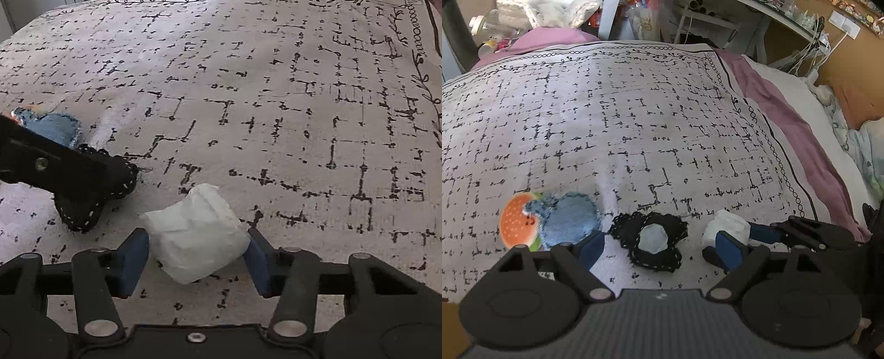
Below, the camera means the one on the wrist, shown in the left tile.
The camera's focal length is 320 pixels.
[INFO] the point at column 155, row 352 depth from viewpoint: 5.2 centimeters.
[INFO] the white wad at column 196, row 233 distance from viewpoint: 12.8 centimeters.
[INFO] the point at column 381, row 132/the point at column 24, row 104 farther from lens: The point at column 24, row 104.
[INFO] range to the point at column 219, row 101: 24.7 centimeters.
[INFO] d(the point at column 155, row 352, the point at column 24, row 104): 36.3 centimeters.
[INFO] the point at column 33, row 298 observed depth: 6.3 centimeters.
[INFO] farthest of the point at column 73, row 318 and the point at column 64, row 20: The point at column 64, row 20.
